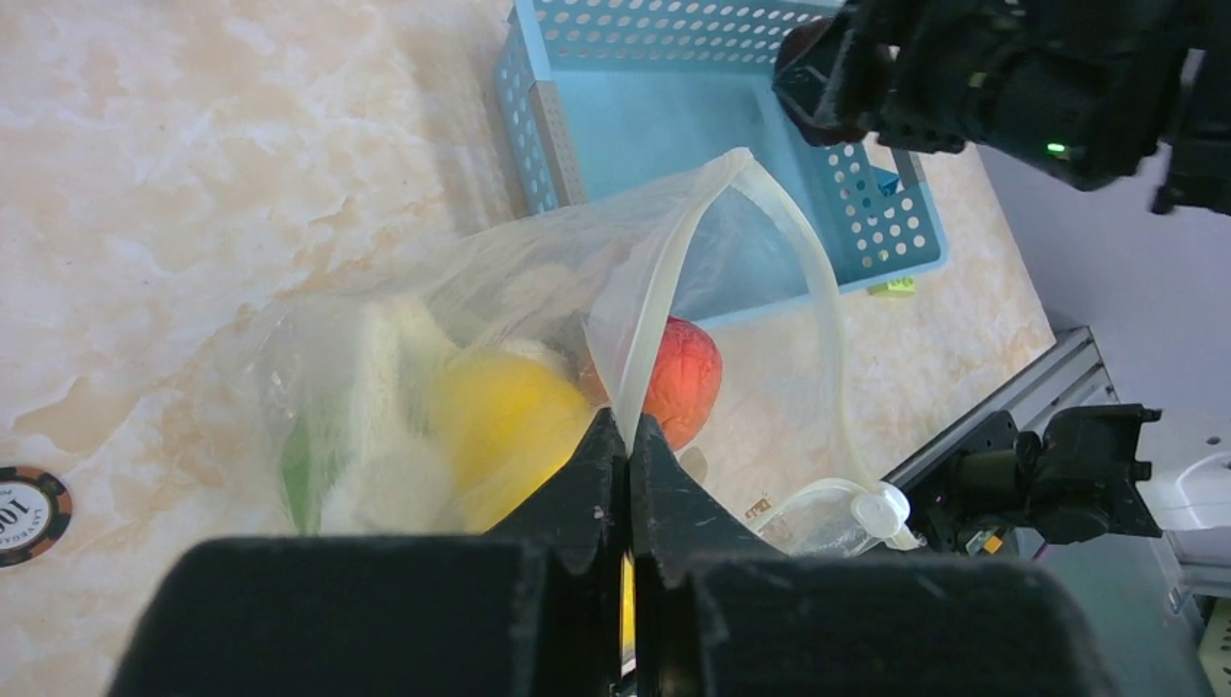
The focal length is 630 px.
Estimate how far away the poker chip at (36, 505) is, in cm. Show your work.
Actual size ≈ 3.6 cm
Edge pixels: (36, 469), (36, 556)
Apparent size = 556 − 469 = 87 px
Distance = focal length × actual size / apparent size = 630 × 3.6 / 87 = 26.1 cm
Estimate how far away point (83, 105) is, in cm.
29.4
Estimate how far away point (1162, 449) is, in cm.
40.2
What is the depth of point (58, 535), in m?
0.260
